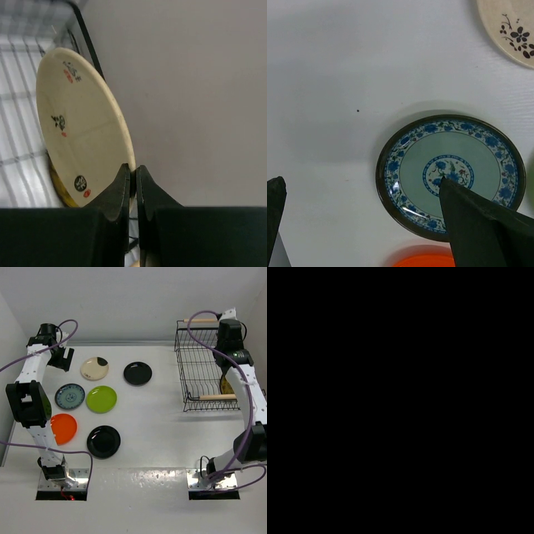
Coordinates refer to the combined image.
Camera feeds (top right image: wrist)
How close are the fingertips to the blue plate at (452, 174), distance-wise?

about 16.4cm

